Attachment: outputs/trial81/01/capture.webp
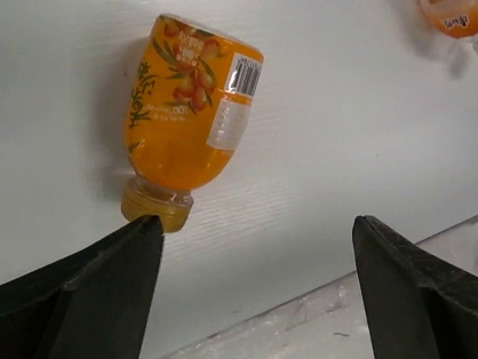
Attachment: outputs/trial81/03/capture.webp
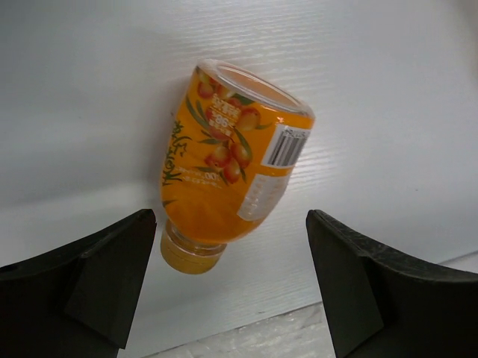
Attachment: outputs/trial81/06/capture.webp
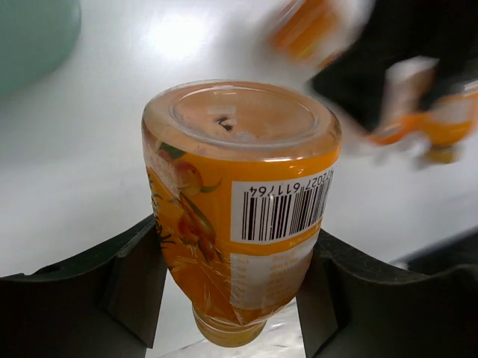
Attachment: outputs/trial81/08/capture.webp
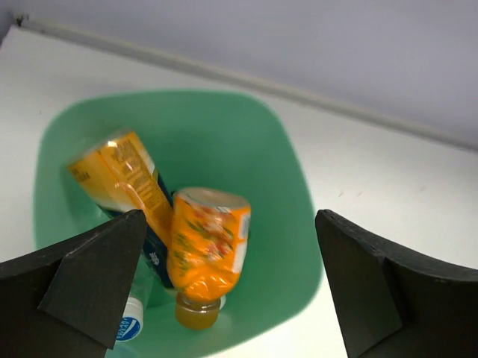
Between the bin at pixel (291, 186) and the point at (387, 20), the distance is 38.5 cm.
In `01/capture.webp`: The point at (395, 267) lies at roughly 10.0 cm from the camera.
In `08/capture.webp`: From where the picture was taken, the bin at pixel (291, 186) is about 28.3 cm away.
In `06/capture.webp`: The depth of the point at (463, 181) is 47.3 cm.
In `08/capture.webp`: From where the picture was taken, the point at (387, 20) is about 47.7 cm away.
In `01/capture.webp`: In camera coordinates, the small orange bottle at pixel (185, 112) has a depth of 23.6 cm.
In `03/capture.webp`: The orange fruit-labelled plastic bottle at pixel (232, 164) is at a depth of 13.1 cm.
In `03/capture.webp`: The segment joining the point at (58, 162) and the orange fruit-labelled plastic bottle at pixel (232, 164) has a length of 10.8 cm.
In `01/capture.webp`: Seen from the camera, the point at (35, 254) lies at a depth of 26.6 cm.
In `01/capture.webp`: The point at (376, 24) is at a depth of 35.3 cm.
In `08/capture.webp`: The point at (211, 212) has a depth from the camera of 22.2 cm.
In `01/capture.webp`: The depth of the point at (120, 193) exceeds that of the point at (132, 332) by 15.7 cm.
